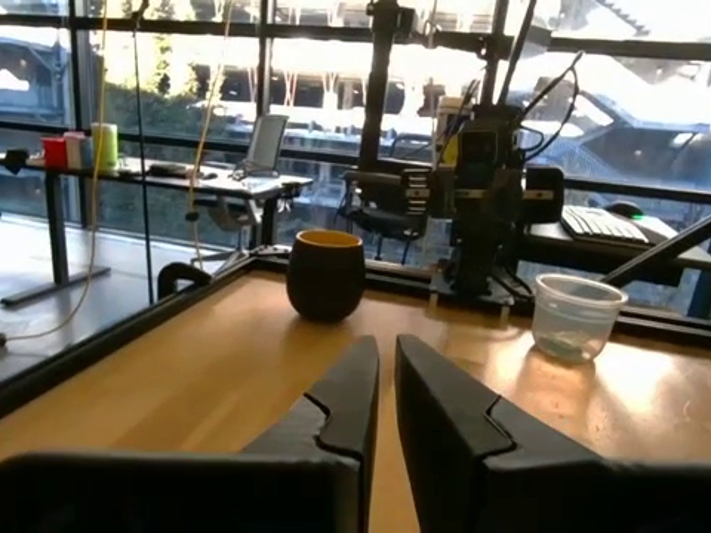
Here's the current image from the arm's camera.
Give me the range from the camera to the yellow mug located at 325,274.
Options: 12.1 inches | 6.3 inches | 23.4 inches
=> 23.4 inches
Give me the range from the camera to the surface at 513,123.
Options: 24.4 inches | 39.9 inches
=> 24.4 inches
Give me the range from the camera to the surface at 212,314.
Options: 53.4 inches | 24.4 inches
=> 24.4 inches
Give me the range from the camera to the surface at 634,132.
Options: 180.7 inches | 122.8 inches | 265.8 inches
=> 122.8 inches
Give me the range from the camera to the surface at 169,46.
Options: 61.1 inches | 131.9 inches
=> 131.9 inches
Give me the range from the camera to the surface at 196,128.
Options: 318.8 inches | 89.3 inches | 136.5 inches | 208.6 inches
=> 136.5 inches
